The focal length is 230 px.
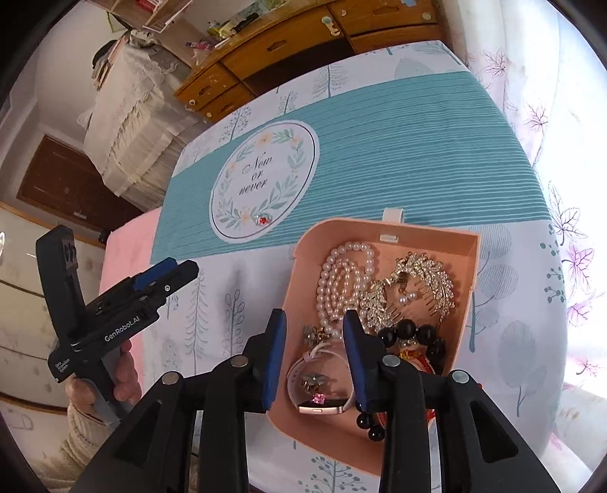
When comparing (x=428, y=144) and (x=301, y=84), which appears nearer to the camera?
(x=428, y=144)

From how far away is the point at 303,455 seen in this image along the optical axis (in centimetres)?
17.8

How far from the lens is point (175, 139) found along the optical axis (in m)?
0.993

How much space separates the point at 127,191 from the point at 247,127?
2.020 metres

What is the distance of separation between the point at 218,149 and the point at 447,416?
0.503 meters

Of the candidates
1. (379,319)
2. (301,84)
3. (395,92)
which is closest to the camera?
(379,319)

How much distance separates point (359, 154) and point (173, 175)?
1.661ft

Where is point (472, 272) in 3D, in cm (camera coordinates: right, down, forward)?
(9.8, 0.7, 11.8)

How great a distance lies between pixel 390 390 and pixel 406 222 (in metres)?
0.159

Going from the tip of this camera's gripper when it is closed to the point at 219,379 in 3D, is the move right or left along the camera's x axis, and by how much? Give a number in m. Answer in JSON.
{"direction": "left", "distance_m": 0.032}

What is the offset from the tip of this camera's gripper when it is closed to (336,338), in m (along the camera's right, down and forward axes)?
(0.019, 0.030, 0.061)

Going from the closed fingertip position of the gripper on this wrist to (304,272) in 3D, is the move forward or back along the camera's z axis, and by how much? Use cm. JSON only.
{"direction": "forward", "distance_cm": 6.1}

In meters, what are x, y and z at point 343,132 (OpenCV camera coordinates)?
(0.038, -0.158, 0.255)

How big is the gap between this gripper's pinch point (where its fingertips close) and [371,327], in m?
0.066

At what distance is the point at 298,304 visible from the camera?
19.0 centimetres

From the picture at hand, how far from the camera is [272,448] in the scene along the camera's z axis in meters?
0.196

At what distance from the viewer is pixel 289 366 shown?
0.190 metres

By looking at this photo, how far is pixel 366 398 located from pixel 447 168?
20.9 centimetres

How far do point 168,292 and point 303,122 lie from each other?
0.931 ft

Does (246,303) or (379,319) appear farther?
(246,303)

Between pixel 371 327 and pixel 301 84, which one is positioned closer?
pixel 371 327

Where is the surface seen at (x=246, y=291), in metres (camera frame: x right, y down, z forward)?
(-0.079, 0.037, 0.265)

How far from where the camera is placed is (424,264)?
6.42 inches

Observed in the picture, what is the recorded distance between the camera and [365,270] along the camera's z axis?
19.3 centimetres

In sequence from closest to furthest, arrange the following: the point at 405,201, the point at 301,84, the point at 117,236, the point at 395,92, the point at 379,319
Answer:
the point at 379,319 < the point at 405,201 < the point at 395,92 < the point at 301,84 < the point at 117,236

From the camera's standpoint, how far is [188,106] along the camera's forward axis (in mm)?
874

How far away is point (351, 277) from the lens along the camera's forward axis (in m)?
0.199
